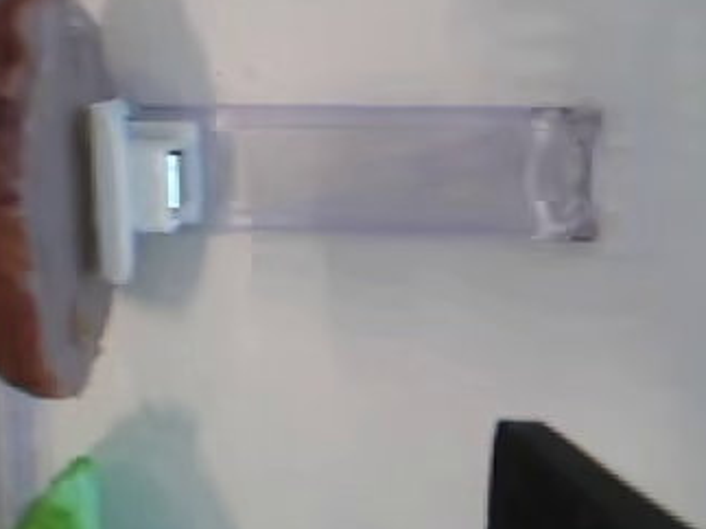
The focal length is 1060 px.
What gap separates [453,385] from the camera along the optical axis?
293mm

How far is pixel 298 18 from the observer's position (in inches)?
10.79

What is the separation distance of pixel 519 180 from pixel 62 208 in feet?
0.408

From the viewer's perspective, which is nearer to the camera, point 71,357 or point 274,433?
point 71,357

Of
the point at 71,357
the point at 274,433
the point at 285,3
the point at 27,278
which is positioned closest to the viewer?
the point at 27,278

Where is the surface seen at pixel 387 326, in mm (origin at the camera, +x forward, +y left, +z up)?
(290, -9, -17)

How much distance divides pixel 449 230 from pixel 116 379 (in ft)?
0.325

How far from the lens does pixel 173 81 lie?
0.904 feet

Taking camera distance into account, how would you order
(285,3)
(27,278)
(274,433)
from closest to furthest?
(27,278), (285,3), (274,433)

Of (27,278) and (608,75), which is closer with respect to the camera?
(27,278)

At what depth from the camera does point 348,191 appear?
0.283m

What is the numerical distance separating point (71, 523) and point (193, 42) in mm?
125

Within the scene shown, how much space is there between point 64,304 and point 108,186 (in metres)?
0.033

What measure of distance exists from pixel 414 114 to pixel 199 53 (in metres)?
0.058

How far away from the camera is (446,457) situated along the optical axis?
29.7 centimetres

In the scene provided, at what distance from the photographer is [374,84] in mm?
278

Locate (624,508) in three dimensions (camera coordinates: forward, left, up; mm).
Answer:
(100, -24, -22)

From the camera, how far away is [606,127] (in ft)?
0.925

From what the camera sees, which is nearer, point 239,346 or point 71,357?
point 71,357

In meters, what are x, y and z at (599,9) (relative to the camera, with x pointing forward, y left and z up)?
(0.276, -0.061, 0.063)

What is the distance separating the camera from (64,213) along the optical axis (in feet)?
0.705

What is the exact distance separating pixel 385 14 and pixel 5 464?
16.2cm

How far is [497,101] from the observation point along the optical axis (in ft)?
0.918
